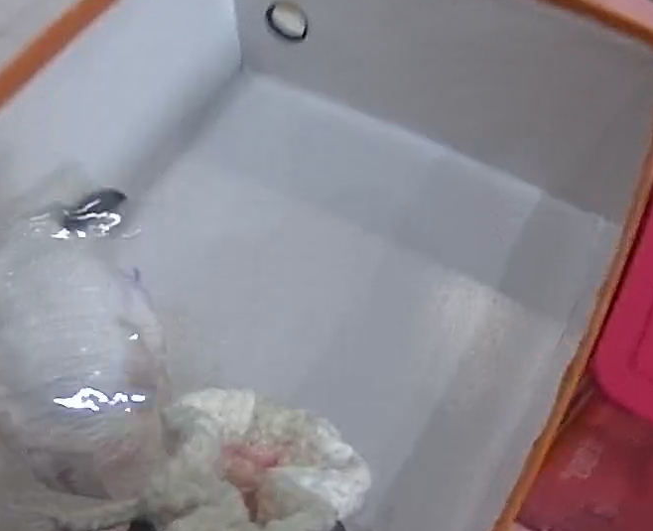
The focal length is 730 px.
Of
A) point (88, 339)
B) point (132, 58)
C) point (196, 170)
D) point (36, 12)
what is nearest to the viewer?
point (88, 339)

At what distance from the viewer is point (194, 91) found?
0.363m

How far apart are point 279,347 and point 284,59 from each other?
0.513ft

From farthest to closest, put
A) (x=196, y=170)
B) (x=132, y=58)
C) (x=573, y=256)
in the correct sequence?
1. (x=196, y=170)
2. (x=573, y=256)
3. (x=132, y=58)

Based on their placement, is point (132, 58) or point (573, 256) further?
point (573, 256)

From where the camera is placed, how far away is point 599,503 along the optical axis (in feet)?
0.753

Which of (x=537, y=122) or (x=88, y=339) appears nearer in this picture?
(x=88, y=339)

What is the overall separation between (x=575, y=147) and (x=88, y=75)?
0.209m

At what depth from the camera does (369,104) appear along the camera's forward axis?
1.220ft

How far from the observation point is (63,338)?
168mm

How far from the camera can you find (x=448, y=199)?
0.351m

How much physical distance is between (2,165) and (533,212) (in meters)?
0.235

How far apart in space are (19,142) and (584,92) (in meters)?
0.226

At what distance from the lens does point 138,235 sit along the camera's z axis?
34.2cm

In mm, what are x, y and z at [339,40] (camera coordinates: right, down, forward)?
(8, -109, 348)

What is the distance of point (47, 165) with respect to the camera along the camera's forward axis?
0.932 ft

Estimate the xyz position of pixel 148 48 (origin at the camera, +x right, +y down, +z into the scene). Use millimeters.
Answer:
(-76, -98, 313)

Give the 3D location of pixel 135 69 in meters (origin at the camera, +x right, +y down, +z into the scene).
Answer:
(-0.082, -0.088, 0.313)

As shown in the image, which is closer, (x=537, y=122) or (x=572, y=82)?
(x=572, y=82)

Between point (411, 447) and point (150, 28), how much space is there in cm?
20.7

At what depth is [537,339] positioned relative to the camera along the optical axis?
0.311 m

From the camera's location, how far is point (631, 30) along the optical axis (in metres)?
0.259

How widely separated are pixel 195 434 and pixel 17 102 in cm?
17.1
